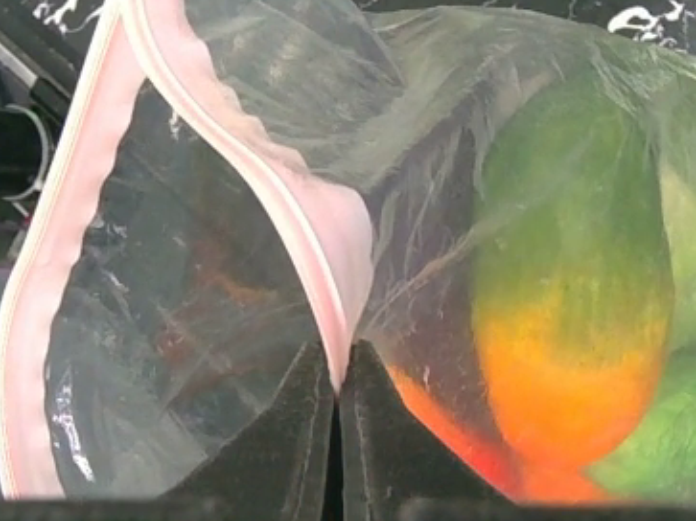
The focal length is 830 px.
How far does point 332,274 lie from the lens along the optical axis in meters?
0.131

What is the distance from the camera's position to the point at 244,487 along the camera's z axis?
0.274 ft

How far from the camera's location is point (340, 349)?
126mm

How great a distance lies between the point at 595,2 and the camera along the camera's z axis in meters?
0.413

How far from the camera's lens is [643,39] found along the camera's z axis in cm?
40.5

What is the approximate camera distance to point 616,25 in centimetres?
41.0

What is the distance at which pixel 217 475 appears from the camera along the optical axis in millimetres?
87

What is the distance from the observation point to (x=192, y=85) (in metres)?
0.155

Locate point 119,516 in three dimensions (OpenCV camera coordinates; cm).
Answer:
(-0.9, 1.1, 3.4)
